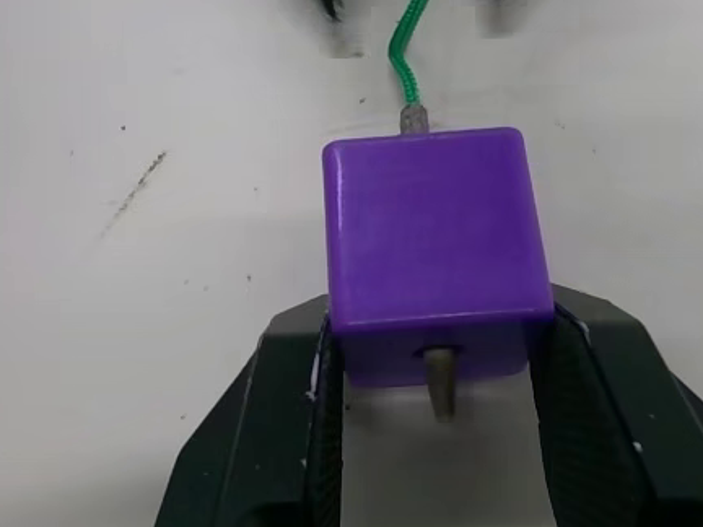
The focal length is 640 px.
Input: Could you estimate how far the spot at (10, 300) is from the camera? No need to be exact.
Output: 11 cm
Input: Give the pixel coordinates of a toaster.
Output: Toaster not found
Input: Point to the purple plastic cube, then give the depth in cm.
Output: (435, 251), 8 cm
